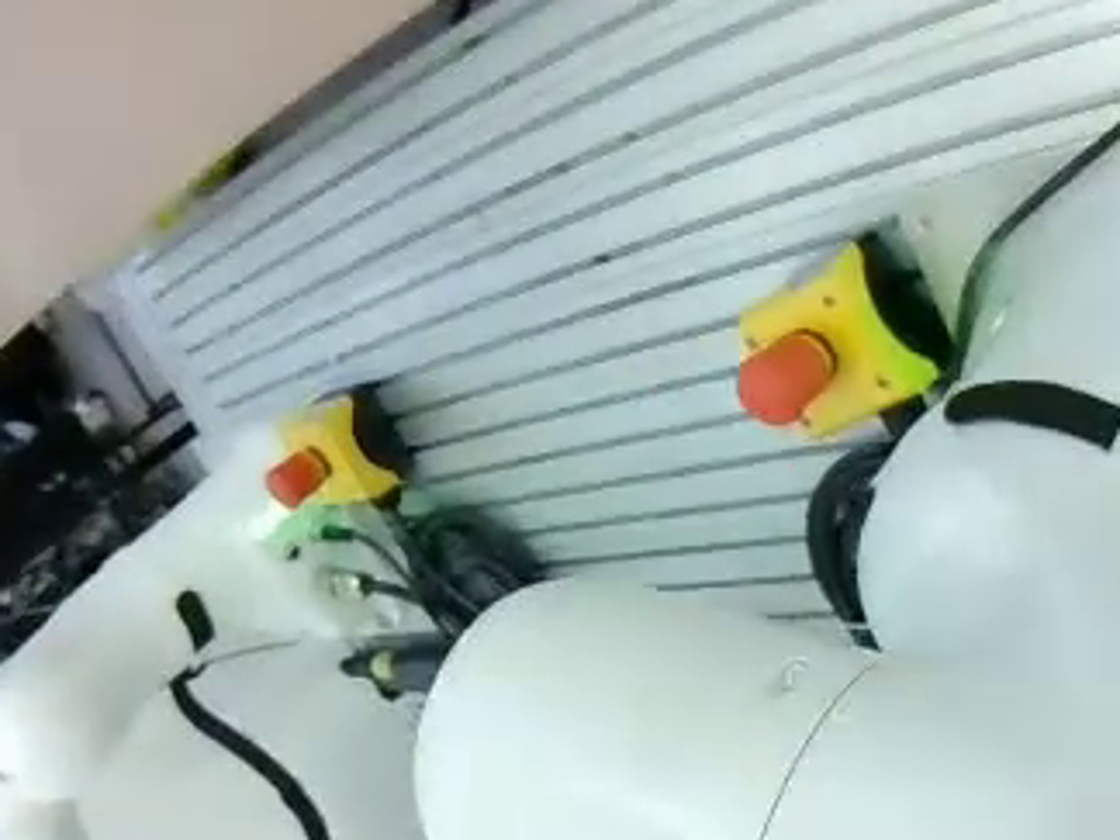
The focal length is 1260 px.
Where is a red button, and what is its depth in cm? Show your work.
Position in the image: (782, 375)
Edge pixels: (750, 411), (821, 340)
Size in pixels = √((821 − 750)² + (411 − 340)²) = 100 px
Physical size ≈ 4.9 cm
Distance from the camera = focal length × physical size ÷ size in pixels = 1260 × 4.9 ÷ 100 = 61.7 cm
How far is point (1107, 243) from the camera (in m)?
0.48
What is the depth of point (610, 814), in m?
0.31
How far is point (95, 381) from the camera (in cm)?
294.2
